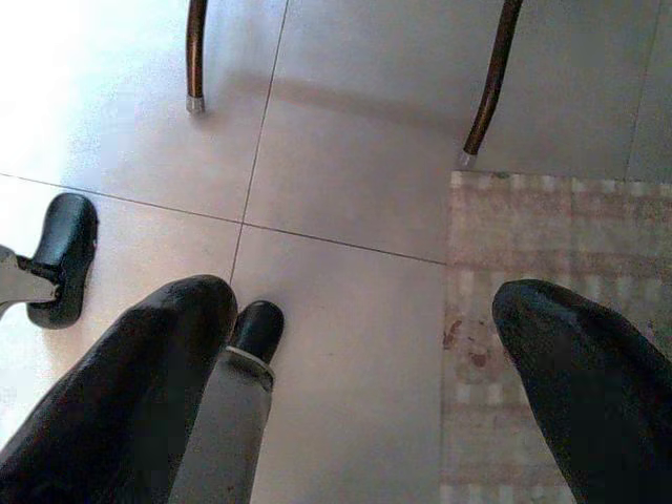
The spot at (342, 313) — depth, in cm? Somewhere near 65.3 cm.
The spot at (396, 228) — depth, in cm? Somewhere near 65.8 cm.
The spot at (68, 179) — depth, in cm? Somewhere near 62.2 cm.
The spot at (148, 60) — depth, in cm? Somewhere near 62.7 cm.
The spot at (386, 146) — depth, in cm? Somewhere near 65.2 cm.
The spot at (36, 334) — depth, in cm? Somewhere near 62.0 cm.
